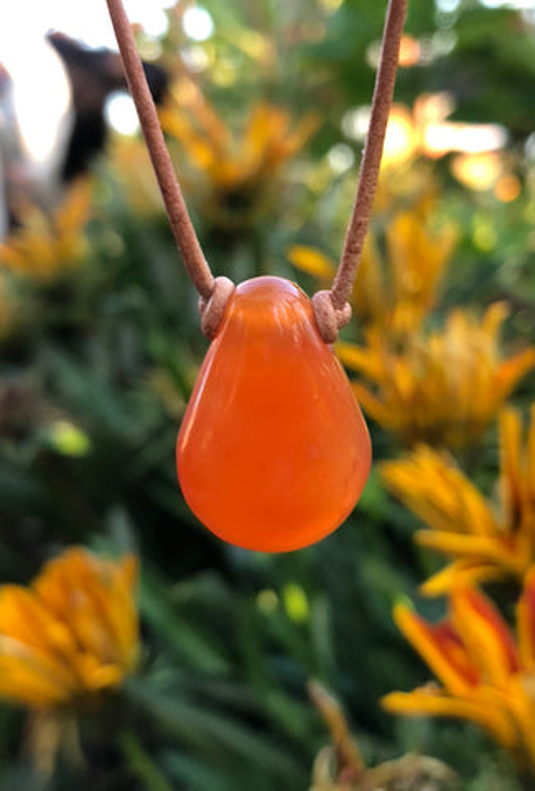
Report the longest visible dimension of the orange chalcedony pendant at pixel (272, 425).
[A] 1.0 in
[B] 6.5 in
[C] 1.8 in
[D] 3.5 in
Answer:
A
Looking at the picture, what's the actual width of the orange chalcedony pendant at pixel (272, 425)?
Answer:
0.7 in
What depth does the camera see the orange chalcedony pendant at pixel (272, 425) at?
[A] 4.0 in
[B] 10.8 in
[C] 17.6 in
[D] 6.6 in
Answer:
A
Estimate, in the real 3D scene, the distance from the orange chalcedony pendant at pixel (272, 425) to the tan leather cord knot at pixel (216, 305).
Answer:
0.5 in
